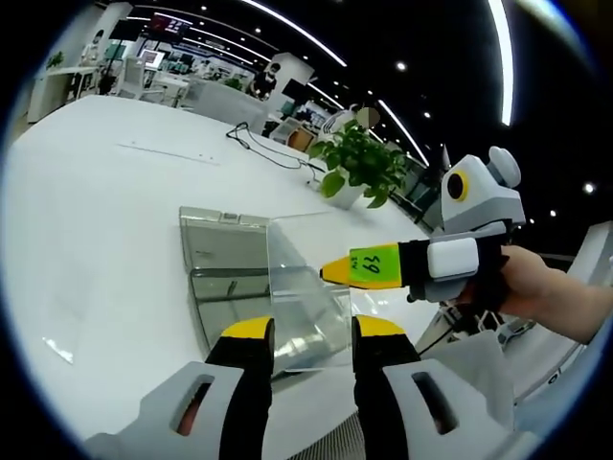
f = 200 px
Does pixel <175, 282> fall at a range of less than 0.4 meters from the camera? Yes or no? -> yes
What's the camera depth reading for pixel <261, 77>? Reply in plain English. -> I'd say 2.90 meters.
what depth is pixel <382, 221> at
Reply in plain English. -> Estimated at 0.94 meters.
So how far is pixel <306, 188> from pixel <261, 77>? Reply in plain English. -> I get 3.60 meters.
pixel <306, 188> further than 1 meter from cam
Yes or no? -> no
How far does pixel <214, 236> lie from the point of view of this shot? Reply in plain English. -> It's 0.24 meters away.
